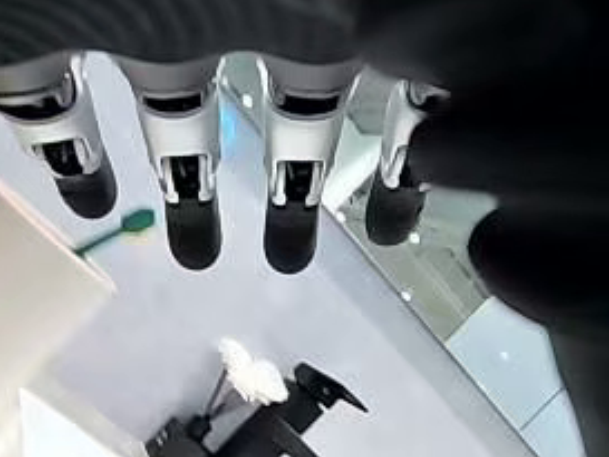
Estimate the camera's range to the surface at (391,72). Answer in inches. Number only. 2.7
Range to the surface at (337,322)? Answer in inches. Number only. 29.9
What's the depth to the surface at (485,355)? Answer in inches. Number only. 32.9
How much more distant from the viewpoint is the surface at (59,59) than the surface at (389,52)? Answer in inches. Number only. 1.7
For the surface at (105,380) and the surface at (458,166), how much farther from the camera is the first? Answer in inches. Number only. 23.7
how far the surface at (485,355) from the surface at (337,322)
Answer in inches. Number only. 7.9
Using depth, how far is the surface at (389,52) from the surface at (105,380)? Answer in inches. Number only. 25.9
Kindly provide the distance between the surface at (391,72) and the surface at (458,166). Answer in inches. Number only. 0.4
